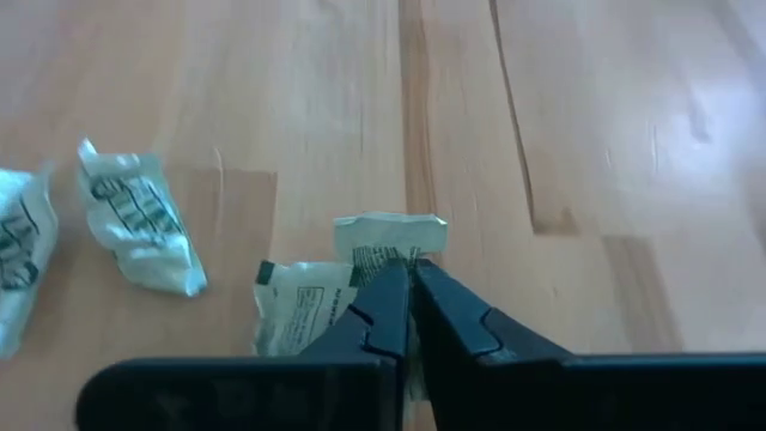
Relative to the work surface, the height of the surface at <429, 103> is 0.0 cm.
